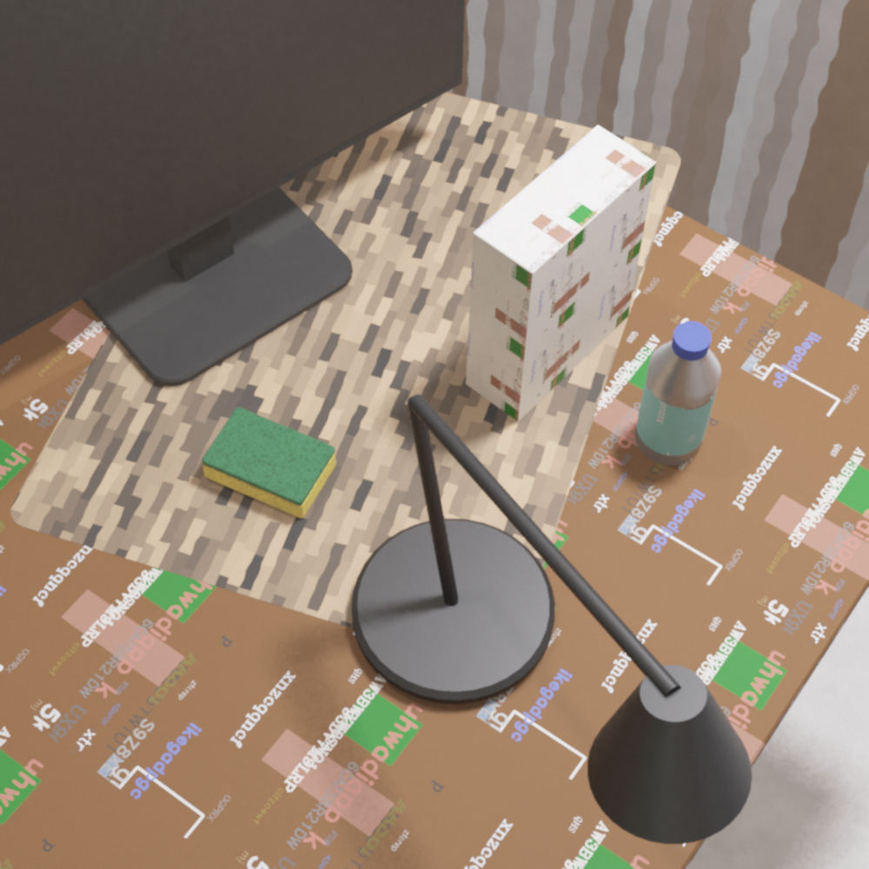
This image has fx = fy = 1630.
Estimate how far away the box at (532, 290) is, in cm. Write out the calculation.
Real size ≈ 21.8 cm
Opposite edges: (467, 353), (653, 176)
Apparent size = sqrt((653 - 467)^2 + (353 - 176)^2) = 257 px
Depth = focal length * real size / apparent size = 1630 * 21.8 / 257 = 138.3 cm
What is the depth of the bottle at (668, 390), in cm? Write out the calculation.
Real size ≈ 5.8 cm
Opposite edges: (644, 385), (713, 400)
Apparent size = sqrt((713 - 644)^2 + (400 - 385)^2) = 71 px
Depth = focal length * real size / apparent size = 1630 * 5.8 / 71 = 133.2 cm
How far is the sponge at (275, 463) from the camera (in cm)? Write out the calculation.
Real size ≈ 10.0 cm
Opposite edges: (215, 438), (322, 484)
Apparent size = sqrt((322 - 215)^2 + (484 - 438)^2) = 116 px
Depth = focal length * real size / apparent size = 1630 * 10.0 / 116 = 140.5 cm
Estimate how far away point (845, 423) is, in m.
1.438
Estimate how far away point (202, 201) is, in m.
1.424
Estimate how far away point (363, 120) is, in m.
1.495
